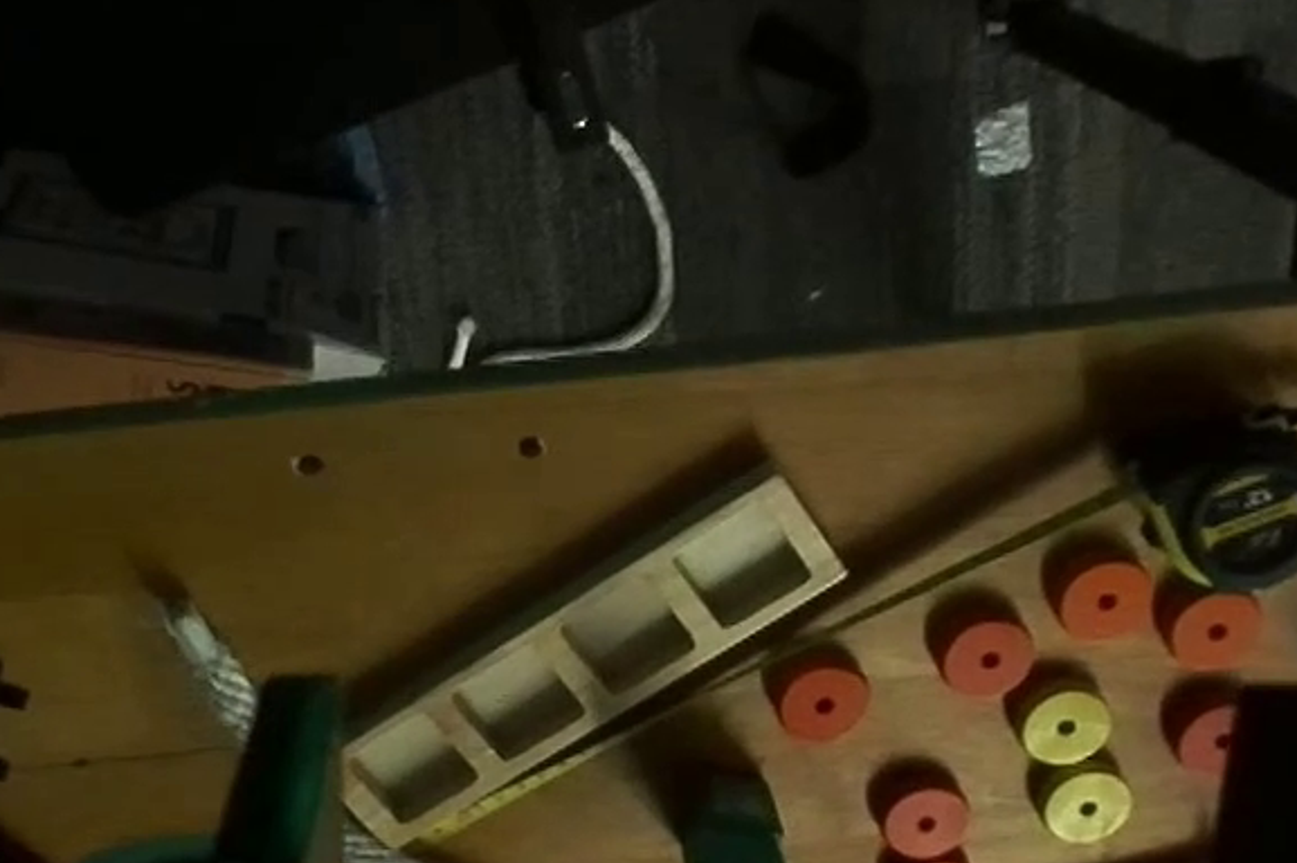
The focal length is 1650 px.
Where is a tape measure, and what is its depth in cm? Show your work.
Pixel: (1237, 491)
Edges: (1215, 423), (1267, 585)
Size in pixels = √((1267 − 1215)² + (585 − 423)²) = 170 px
Real size ≈ 6.2 cm
Depth = focal length × real size ÷ size in pixels = 1650 × 6.2 ÷ 170 = 60.2 cm
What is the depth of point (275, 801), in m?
0.131
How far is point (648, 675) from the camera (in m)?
0.641
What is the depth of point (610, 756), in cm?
67.1
